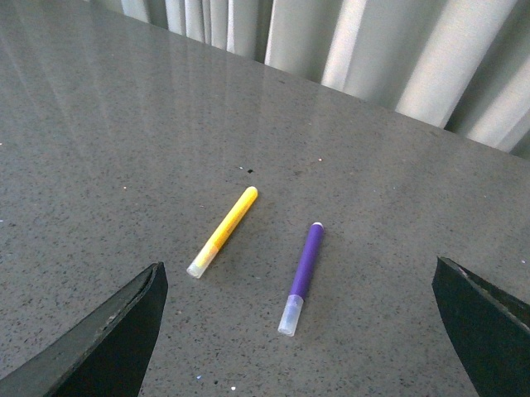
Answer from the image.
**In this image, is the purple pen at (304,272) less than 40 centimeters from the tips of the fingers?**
yes

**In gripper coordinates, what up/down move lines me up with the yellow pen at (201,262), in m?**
down 0.149

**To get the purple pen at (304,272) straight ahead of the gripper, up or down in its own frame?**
down

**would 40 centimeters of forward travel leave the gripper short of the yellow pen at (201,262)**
no

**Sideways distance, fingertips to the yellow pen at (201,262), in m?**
left 0.072

